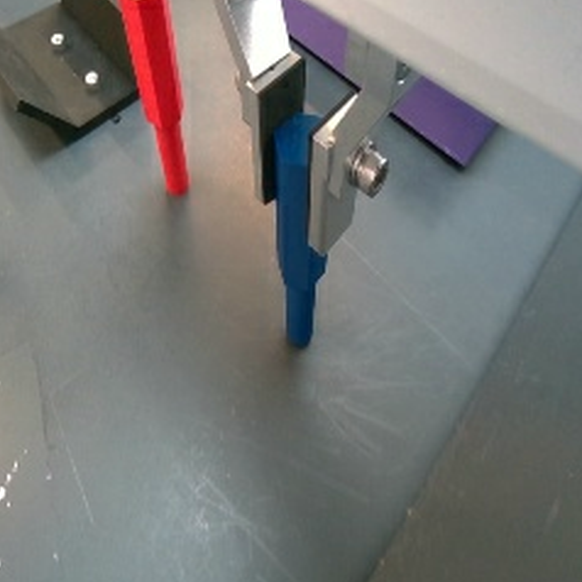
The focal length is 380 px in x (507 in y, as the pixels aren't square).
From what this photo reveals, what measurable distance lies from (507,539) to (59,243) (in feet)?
0.84

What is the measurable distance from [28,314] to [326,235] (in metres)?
0.18

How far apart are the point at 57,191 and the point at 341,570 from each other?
238 mm

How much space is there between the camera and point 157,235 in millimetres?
235

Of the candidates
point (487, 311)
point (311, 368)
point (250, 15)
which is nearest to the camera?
point (250, 15)

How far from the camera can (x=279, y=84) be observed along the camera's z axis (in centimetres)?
13.3

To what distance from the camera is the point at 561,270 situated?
0.730 ft

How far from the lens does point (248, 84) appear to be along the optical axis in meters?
0.13

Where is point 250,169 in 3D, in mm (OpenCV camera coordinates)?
(-28, -63, 263)

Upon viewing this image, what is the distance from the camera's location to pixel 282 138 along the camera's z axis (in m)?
0.14

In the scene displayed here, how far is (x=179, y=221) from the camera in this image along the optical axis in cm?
24.1

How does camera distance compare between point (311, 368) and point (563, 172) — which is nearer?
point (311, 368)

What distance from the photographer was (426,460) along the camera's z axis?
0.630 ft

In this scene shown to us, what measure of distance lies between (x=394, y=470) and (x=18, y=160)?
0.28 metres

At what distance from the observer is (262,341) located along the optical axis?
21.2 cm

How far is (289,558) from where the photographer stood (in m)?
0.17

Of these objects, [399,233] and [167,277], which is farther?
[399,233]

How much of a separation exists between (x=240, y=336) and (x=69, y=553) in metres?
0.11

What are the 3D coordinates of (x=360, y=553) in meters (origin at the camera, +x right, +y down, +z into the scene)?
(0.031, 0.089, 0.174)

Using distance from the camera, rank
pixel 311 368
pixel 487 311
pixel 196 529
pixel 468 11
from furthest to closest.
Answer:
pixel 487 311 → pixel 311 368 → pixel 196 529 → pixel 468 11

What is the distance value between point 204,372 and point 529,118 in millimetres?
173

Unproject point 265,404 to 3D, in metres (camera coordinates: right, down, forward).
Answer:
(-0.013, 0.044, 0.198)

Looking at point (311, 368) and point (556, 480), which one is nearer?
point (556, 480)
